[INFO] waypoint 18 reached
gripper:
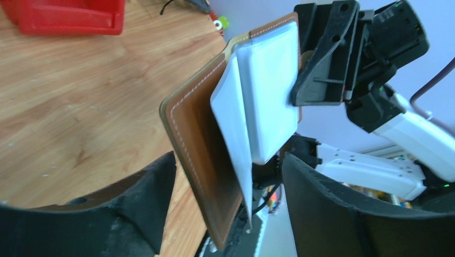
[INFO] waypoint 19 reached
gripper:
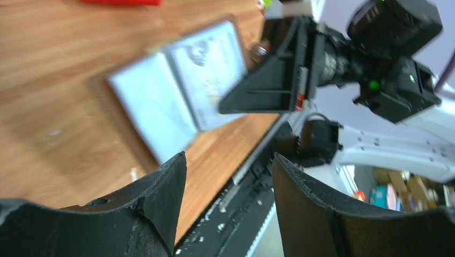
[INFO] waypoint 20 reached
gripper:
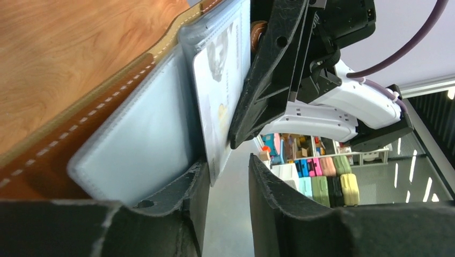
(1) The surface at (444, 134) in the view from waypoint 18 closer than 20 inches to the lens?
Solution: Yep
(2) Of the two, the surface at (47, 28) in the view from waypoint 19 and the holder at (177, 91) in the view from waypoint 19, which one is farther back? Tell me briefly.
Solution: The surface at (47, 28) in the view from waypoint 19 is further away.
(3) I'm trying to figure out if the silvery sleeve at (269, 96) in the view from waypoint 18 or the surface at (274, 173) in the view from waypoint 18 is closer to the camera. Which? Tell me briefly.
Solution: The silvery sleeve at (269, 96) in the view from waypoint 18 sits closer.
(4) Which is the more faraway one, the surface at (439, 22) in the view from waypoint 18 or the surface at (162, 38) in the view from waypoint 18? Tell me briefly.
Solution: Looks like the surface at (439, 22) in the view from waypoint 18.
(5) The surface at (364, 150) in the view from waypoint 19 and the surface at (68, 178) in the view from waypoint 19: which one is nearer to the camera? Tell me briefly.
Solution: The surface at (68, 178) in the view from waypoint 19.
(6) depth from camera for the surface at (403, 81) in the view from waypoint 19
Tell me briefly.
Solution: The surface at (403, 81) in the view from waypoint 19 sits about 10.9 inches away.
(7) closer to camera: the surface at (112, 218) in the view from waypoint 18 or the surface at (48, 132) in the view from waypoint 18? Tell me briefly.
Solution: Pretty sure it's the surface at (112, 218) in the view from waypoint 18.
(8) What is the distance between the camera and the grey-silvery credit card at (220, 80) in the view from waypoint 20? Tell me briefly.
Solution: 4.5 inches.
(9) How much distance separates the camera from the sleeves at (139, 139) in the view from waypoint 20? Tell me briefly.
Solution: That's 3.0 inches.
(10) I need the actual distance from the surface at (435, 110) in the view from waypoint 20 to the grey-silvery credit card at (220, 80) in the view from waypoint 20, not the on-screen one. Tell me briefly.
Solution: Around 200.8 inches, point to point.
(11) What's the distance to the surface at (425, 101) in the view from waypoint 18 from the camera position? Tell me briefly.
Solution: I'd say 24.5 inches.
